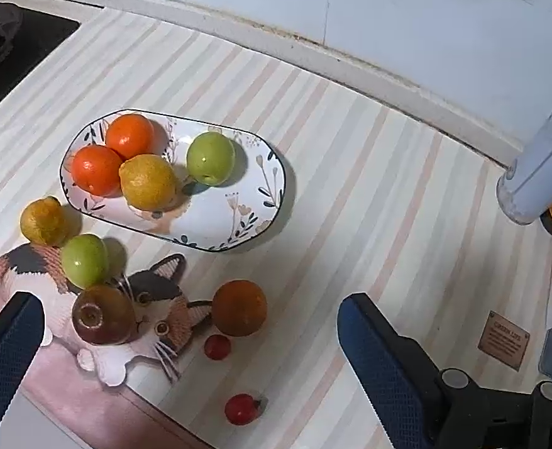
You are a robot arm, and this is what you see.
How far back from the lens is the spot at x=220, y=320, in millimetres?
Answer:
358 mm
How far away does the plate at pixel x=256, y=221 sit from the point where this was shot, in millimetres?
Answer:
426 mm
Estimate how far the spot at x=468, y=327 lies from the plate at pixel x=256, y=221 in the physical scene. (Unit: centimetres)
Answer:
28.0 cm
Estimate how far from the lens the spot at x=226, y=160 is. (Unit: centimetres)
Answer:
41.9 cm
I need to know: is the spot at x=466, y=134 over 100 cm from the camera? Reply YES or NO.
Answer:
NO
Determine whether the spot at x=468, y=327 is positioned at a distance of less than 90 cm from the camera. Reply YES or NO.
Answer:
YES
